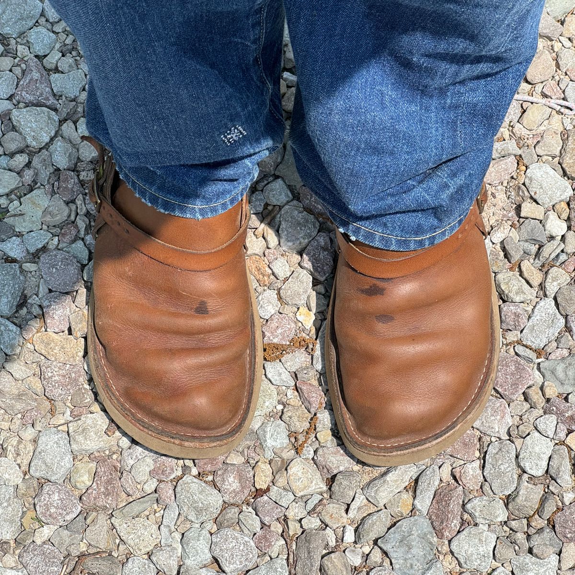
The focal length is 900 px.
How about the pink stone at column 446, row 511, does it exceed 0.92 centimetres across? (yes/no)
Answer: yes
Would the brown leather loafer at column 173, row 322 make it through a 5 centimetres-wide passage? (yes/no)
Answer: no
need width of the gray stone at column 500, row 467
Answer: It's about 2.3 centimetres across.
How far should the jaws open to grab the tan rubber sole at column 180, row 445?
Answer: 10.5 centimetres or so.
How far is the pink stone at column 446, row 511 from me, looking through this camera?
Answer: Looks like 63.3 centimetres.
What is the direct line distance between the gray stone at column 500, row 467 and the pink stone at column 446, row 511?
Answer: Just about 5.0 centimetres.
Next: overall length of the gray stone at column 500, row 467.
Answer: Approximately 3.8 centimetres.
